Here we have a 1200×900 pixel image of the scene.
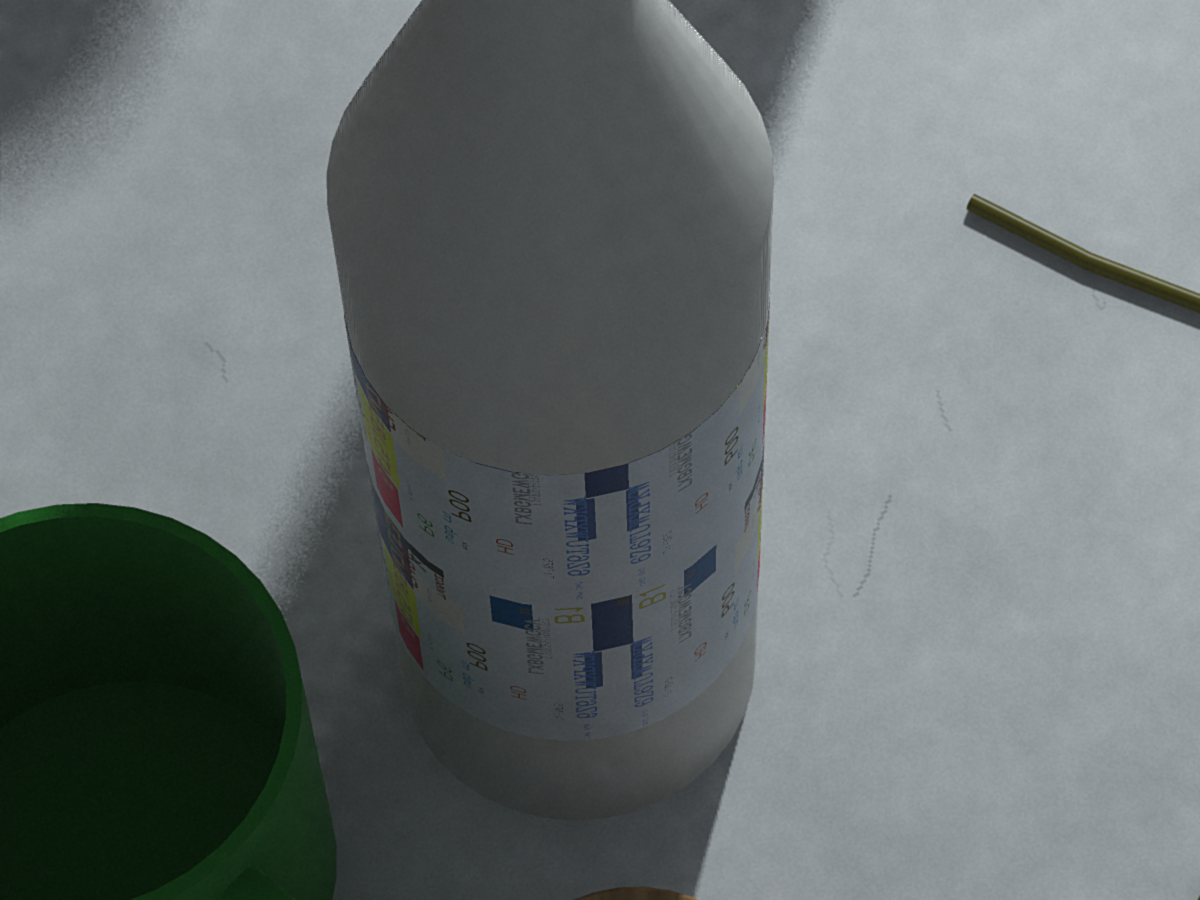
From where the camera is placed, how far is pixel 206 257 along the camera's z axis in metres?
0.83

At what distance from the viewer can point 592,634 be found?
686mm

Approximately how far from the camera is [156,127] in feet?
2.79

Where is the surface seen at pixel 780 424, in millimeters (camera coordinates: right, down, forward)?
(40, -6, 808)

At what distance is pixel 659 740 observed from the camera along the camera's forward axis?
2.419ft

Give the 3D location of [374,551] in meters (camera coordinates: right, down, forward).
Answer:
(-0.049, 0.022, 0.794)

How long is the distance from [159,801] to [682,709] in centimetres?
11.5

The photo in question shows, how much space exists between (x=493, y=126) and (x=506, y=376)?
0.05 meters

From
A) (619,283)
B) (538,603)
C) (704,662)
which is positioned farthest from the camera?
(704,662)

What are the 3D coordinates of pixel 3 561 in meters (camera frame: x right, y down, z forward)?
(-0.118, 0.022, 0.719)

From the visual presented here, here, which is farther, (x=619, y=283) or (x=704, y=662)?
(x=704, y=662)

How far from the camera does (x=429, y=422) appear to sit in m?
0.63

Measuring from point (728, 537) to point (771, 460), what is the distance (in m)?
0.12

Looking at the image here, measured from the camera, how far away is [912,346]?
0.82 metres

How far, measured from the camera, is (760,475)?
693 millimetres

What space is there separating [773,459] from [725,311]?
195 mm

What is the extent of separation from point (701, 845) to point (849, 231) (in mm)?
155

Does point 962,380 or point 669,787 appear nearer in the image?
point 669,787

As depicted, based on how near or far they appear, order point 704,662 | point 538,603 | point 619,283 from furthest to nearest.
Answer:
1. point 704,662
2. point 538,603
3. point 619,283

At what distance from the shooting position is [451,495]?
0.65m

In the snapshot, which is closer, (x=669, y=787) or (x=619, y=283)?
(x=619, y=283)

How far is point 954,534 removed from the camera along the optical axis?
79.3 cm

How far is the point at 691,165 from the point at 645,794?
0.20 metres
